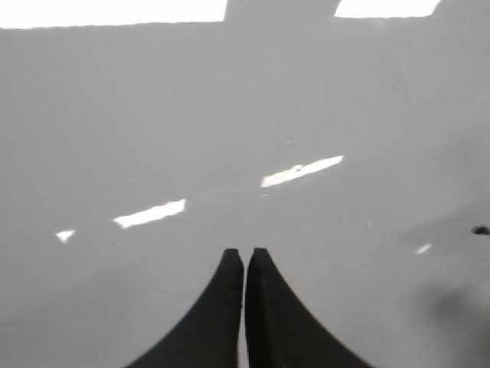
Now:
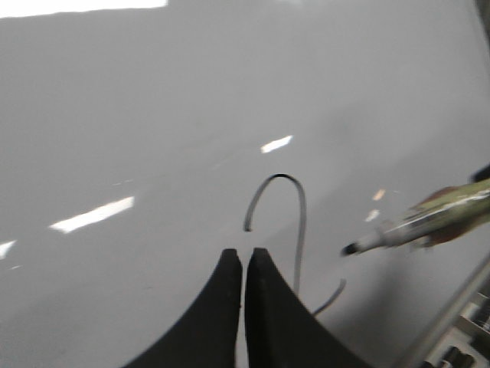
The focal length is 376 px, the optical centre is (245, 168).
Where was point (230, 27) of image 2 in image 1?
[327, 51]
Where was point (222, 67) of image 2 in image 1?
[316, 92]
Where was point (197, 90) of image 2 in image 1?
[290, 113]
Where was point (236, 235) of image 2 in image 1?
[319, 269]
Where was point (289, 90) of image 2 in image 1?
[381, 119]
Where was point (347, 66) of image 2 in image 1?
[443, 97]
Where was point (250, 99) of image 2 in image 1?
[342, 126]
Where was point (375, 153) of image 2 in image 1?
[468, 193]
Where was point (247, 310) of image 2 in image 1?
on the gripper
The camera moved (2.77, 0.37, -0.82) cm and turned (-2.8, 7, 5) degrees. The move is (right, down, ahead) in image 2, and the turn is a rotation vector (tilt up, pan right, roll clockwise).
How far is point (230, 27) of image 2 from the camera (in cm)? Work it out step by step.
Same point in image 1: (327, 51)
Lens distortion: small
Corrected for the turn = (327, 51) rotated by (2.8, -7, -5) degrees = (270, 28)
Parallax in x = 270 - 230 = 40 px
Pixels from centre = 270 - 245 = 25 px
Depth = (focal length × move right - pixels from centre × move ahead) / parallax = (376 × 2.77 - 25 × (-0.82)) / 40 = (1041.52 - (-20.5)) / 40 = 1062.02 / 40 = 26.6 cm
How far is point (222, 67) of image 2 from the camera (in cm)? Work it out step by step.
Same point in image 1: (316, 92)
Lens distortion: small
Corrected for the turn = (316, 92) rotated by (2.8, -7, -5) degrees = (262, 70)
Parallax in x = 262 - 222 = 40 px
Pixels from centre = 262 - 245 = 17 px
Depth = (focal length × move right - pixels from centre × move ahead) / parallax = (376 × 2.77 - 17 × (-0.82)) / 40 = (1041.52 - (-13.94)) / 40 = 1055.46 / 40 = 26.4 cm
